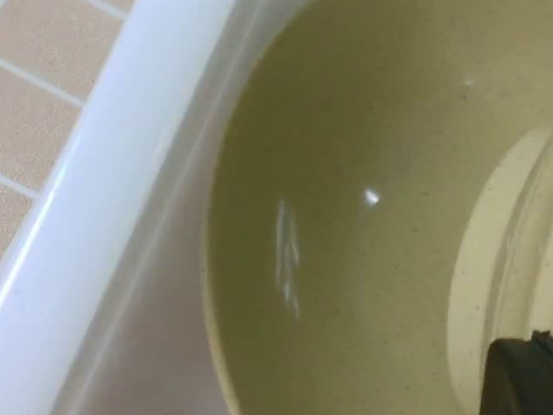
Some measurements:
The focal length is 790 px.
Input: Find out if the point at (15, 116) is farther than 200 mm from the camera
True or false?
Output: True.
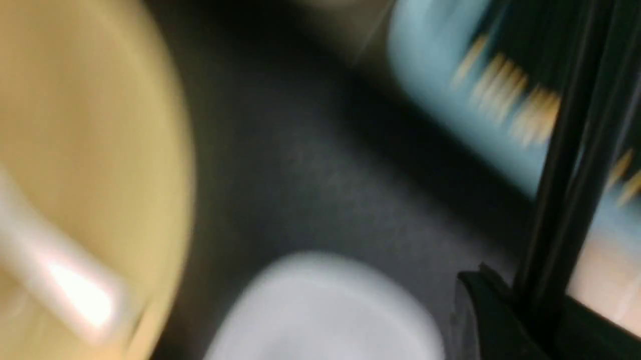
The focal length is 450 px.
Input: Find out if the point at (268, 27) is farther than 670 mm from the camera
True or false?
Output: False.
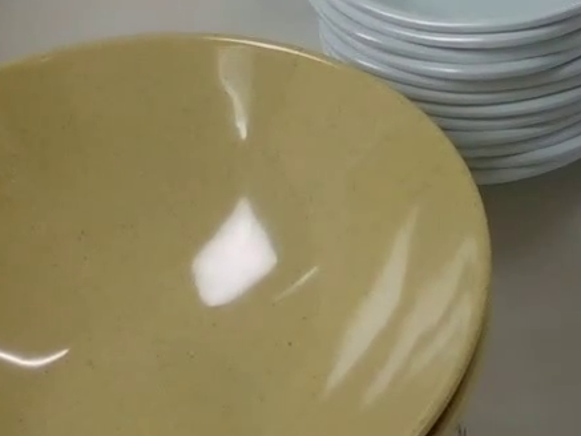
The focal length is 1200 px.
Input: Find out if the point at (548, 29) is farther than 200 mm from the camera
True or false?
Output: True.
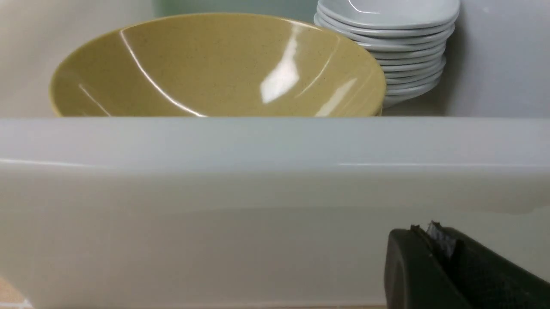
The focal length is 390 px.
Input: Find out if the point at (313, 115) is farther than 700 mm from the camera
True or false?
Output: False.
